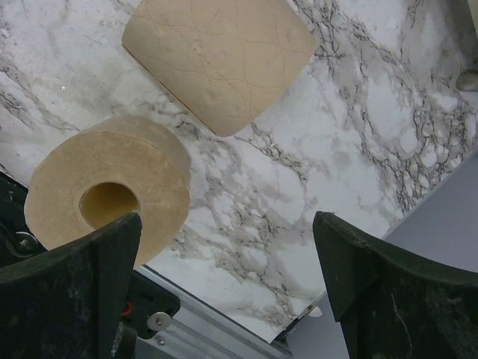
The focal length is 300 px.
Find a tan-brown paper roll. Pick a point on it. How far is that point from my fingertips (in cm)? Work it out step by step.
Where the fingertips would meet: at (226, 217), depth ≈ 14.9 cm
Tan-brown paper roll: at (125, 164), depth ≈ 20.4 cm
Forward = object depth - fingertip depth = 20.4 - 14.9 = 5.5 cm
Right of the fingertips ≈ -7.3 cm
Down from the fingertips ≈ -2.9 cm
Distance = √(forward² + right² + down²) = √(5.5² + (-7.3)² + (-2.9)²) = 9.6 cm
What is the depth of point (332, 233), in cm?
12.0
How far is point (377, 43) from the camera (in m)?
0.318
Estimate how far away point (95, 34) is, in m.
0.265
